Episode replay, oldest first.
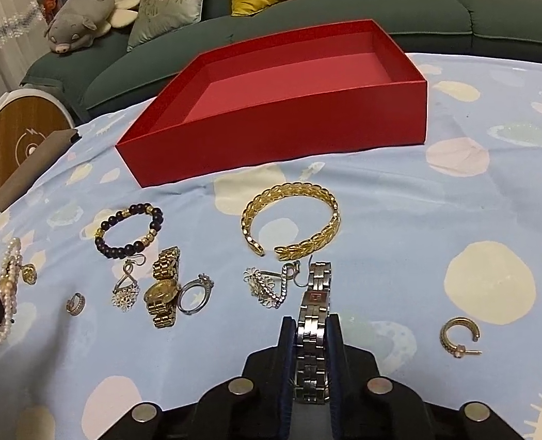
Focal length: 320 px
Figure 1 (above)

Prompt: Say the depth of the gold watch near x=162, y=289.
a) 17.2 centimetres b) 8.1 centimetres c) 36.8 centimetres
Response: a)

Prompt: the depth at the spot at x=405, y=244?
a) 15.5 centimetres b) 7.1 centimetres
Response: a)

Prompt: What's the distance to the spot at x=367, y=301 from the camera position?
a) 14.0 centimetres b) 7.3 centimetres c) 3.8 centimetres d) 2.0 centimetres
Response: a)

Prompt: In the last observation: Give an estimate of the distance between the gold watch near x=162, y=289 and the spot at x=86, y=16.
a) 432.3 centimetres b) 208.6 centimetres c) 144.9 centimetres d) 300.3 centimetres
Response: c)

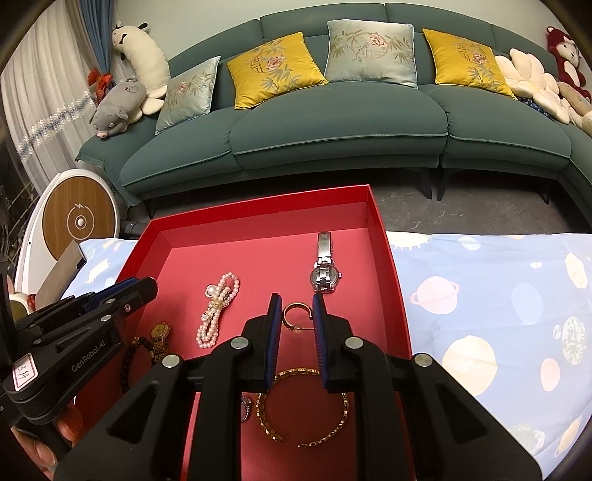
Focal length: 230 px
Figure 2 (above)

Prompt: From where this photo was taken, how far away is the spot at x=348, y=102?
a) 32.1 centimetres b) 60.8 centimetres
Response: b)

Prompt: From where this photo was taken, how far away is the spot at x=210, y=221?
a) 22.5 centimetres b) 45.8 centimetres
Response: a)

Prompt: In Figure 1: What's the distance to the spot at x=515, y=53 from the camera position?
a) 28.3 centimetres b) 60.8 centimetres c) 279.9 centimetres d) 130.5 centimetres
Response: b)

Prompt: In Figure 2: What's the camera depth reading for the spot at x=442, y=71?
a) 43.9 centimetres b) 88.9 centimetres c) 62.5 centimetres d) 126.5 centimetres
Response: c)

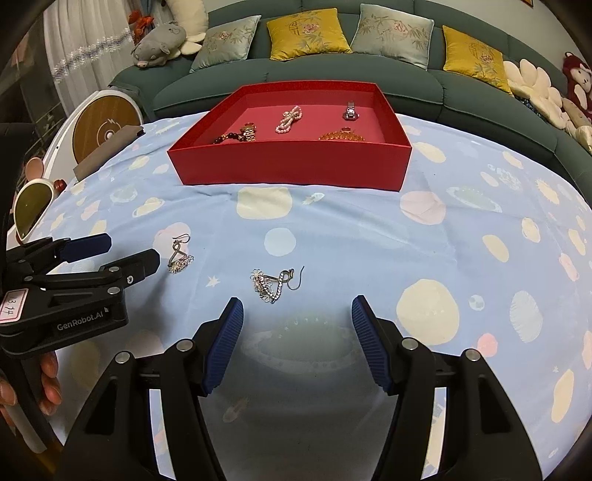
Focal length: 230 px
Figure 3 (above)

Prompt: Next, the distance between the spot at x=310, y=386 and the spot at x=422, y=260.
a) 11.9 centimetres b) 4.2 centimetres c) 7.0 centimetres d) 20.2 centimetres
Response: a)

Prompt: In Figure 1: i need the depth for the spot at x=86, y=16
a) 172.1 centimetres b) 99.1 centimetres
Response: b)

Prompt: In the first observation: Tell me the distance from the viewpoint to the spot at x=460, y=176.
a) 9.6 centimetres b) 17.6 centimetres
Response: b)

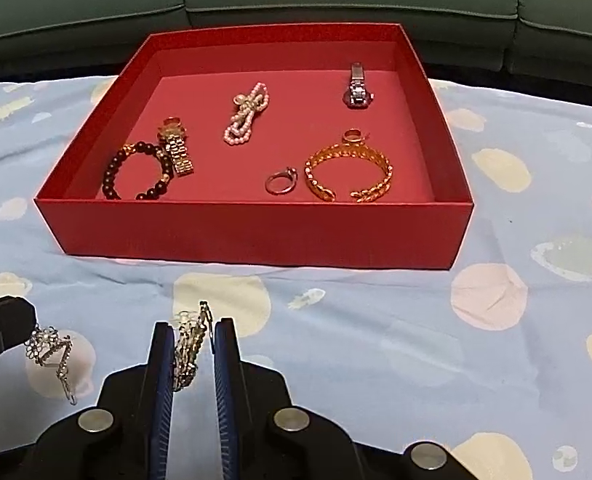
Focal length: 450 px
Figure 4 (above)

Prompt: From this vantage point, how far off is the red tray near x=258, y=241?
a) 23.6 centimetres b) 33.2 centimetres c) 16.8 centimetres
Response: a)

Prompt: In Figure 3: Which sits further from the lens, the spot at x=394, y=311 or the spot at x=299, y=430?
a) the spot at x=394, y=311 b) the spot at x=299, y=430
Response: a)

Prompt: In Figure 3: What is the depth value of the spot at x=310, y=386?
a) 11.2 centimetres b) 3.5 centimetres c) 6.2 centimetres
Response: a)

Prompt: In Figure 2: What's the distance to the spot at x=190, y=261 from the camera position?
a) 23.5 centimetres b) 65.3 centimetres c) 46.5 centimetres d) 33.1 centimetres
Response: a)

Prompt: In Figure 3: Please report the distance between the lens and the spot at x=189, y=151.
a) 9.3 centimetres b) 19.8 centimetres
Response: b)

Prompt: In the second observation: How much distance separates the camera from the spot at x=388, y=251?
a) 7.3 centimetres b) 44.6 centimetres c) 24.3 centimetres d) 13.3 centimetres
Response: d)

